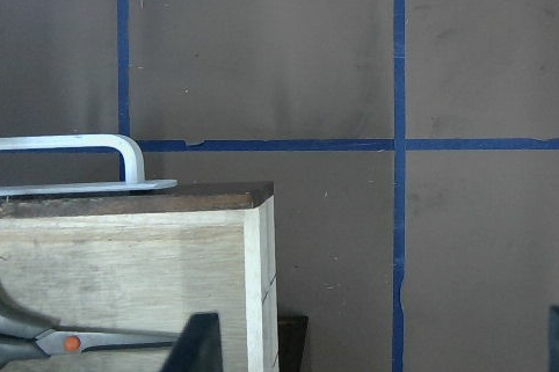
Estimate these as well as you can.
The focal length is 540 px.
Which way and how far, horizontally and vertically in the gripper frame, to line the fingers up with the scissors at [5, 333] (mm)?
239 left / 102 down
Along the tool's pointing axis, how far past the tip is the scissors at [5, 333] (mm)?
187
